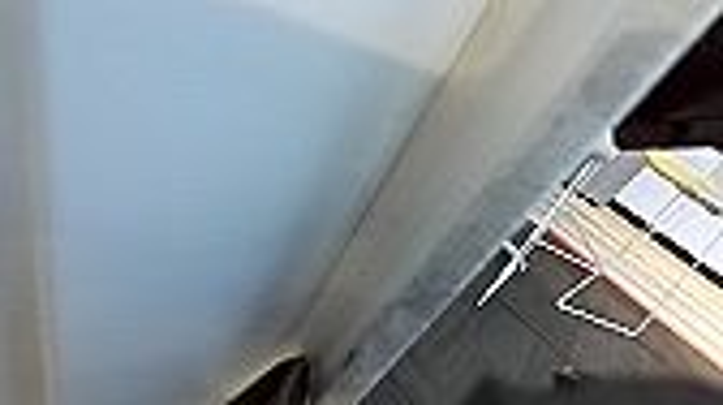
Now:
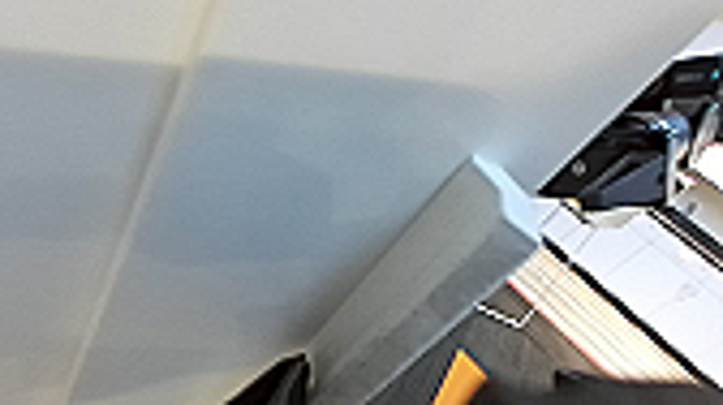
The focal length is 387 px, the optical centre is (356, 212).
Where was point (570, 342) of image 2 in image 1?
[701, 355]
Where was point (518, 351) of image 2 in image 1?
[636, 365]
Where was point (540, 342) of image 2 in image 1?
[660, 355]
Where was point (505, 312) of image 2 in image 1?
[616, 320]
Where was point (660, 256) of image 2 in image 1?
out of view
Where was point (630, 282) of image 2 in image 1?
out of view
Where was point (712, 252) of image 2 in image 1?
out of view
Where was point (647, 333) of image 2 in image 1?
out of view
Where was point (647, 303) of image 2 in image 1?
out of view
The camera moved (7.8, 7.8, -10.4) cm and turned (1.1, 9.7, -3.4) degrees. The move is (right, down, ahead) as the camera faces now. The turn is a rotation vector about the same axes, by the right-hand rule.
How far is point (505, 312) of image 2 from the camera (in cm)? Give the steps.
Same point in image 1: (616, 320)
Lens distortion: small
With the camera's turn undone = (616, 320) rotated by (-1.1, -9.7, 3.4) degrees = (525, 330)
Parallax in x = 525 − 505 = 20 px
Pixels from centre = 525 − 356 = 169 px
Depth = (focal length × move right − pixels from centre × move ahead) / parallax = (387 × 7.8 − 169 × (-10.4)) / 20 = (3018.6 − (-1757.6)) / 20 = 4776.2 / 20 = 238.8 cm
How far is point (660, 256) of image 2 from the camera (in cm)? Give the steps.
Same point in image 1: out of view, so can't triangulate
Estimated depth ≈ 332.1 cm
